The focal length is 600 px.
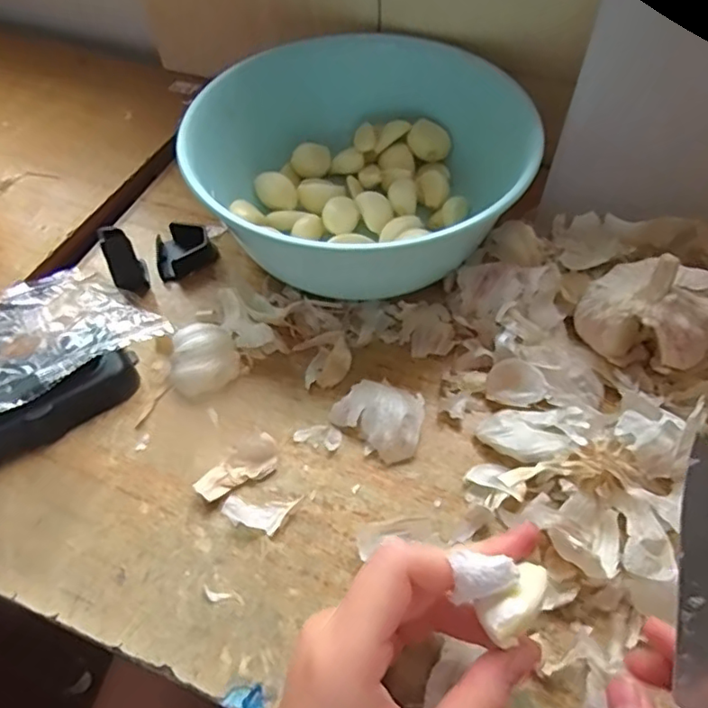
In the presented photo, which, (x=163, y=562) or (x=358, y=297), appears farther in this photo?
(x=358, y=297)

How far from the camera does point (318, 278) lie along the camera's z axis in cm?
33.3

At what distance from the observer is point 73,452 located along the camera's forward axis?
307 millimetres

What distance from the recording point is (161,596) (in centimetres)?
26.8

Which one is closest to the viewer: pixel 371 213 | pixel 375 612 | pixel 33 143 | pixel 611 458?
pixel 375 612

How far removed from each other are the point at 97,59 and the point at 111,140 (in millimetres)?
103

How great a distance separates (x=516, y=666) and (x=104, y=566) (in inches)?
7.26

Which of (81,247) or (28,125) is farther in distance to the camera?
(28,125)

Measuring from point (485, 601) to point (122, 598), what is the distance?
0.162 metres

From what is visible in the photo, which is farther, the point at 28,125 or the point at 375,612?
the point at 28,125

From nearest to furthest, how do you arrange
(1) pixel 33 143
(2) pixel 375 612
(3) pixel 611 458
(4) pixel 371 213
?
1. (2) pixel 375 612
2. (3) pixel 611 458
3. (4) pixel 371 213
4. (1) pixel 33 143

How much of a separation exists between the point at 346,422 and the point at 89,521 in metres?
0.133

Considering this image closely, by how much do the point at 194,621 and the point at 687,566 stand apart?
0.197 m

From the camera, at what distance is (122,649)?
0.255 meters

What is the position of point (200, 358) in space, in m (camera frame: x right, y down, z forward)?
(-0.081, 0.002, 0.317)

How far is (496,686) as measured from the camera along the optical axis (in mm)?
201

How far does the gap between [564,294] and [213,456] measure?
209 millimetres

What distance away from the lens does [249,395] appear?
1.078 ft

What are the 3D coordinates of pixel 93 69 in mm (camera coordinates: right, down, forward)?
(-202, -221, 465)

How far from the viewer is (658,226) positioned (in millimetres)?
335

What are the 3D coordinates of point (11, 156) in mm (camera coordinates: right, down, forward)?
(-232, -134, 405)

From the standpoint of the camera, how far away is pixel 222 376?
324mm

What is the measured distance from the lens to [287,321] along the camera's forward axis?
13.70 inches
